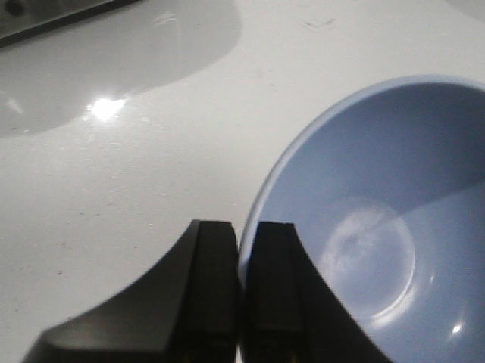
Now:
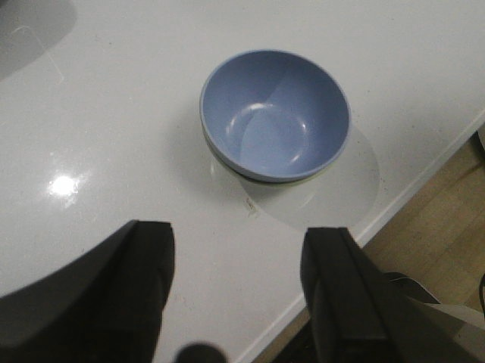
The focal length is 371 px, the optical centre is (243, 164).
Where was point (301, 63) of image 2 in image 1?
out of view
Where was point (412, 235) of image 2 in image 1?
hidden
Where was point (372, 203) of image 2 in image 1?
out of view
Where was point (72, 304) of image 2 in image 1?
on the gripper
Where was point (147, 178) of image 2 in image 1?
hidden
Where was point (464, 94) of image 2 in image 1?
out of view
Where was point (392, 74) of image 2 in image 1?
out of view
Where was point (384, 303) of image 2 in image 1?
on the gripper
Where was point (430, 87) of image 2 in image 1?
out of view
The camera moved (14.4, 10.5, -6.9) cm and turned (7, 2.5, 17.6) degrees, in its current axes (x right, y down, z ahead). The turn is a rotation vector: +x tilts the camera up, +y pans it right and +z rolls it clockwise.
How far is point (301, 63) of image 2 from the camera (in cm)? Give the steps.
In image 1: out of view, so can't triangulate
Depth by eye: about 35.7 cm
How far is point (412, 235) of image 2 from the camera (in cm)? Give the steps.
In image 1: hidden, so can't triangulate
Depth by eye: about 115.7 cm
